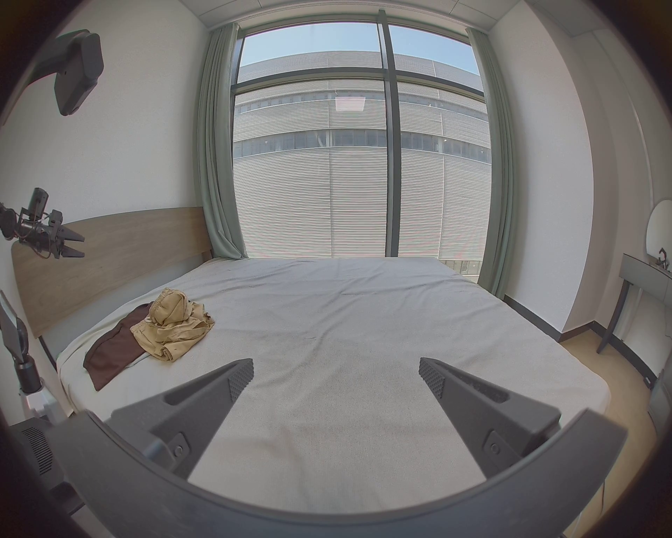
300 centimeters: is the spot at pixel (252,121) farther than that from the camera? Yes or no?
No.

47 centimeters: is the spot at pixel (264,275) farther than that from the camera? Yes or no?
Yes.

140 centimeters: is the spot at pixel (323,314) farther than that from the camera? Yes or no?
No.

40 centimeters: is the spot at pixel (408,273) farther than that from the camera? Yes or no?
Yes.

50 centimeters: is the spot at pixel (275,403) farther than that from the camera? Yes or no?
No.

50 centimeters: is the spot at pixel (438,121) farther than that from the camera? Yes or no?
Yes.

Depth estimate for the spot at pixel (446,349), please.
Depth: 43.9 centimeters.

